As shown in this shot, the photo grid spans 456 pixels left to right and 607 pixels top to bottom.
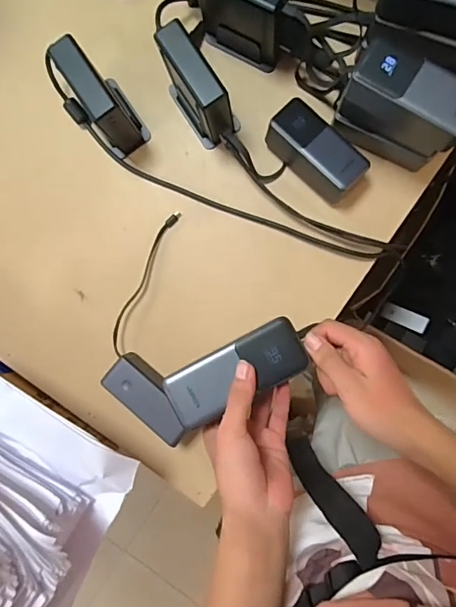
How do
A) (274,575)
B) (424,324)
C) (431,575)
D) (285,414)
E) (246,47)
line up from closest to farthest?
(431,575), (274,575), (285,414), (246,47), (424,324)

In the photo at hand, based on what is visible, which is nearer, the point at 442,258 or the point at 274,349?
the point at 274,349

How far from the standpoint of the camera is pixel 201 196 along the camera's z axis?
0.618m

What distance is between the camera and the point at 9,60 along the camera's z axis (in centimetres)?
63.5

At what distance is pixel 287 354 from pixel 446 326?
1017 millimetres

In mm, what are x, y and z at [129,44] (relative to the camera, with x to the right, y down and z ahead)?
(-137, -363, 620)

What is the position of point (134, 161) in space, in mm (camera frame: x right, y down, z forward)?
(-131, -199, 623)

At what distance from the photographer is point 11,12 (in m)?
0.633

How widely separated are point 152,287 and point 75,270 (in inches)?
4.52

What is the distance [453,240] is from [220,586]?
1.164m

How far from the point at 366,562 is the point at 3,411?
40.2cm

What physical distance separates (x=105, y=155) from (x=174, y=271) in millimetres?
188

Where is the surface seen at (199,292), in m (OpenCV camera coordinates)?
(-0.041, -0.016, 0.643)

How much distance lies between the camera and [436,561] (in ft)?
1.080

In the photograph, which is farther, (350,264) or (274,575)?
(350,264)

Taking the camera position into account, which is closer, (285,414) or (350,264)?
(285,414)

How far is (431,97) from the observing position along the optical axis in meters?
0.450

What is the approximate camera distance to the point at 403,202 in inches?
23.42

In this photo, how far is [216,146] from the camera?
0.613m

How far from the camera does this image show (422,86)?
44.9 cm

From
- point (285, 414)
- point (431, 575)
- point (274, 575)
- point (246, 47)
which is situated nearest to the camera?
point (431, 575)

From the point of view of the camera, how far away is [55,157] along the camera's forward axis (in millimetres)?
630

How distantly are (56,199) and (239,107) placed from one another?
0.290 m
